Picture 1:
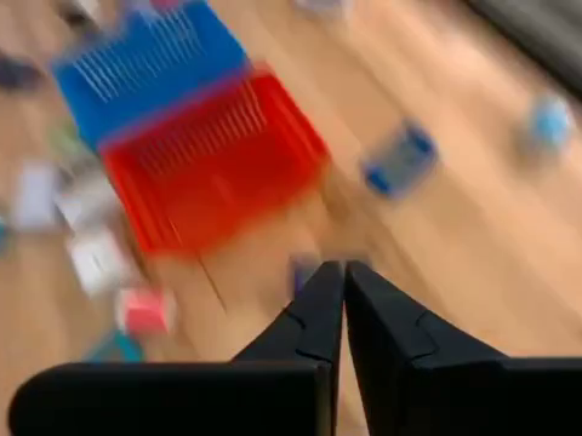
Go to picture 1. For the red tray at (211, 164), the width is 150 millimetres.
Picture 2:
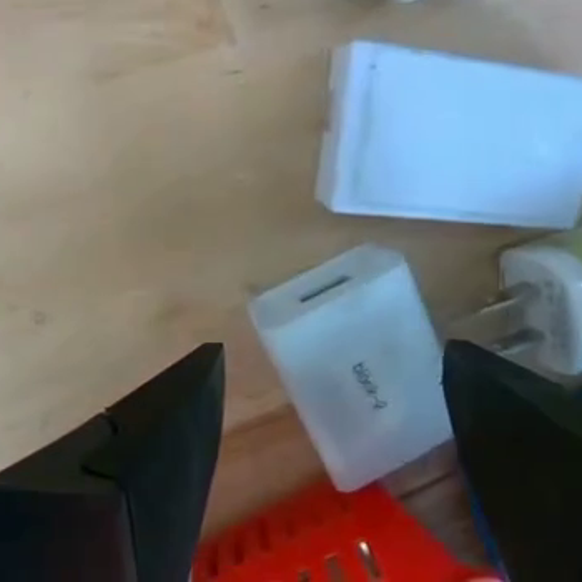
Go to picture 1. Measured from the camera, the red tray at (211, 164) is 355 millimetres away.
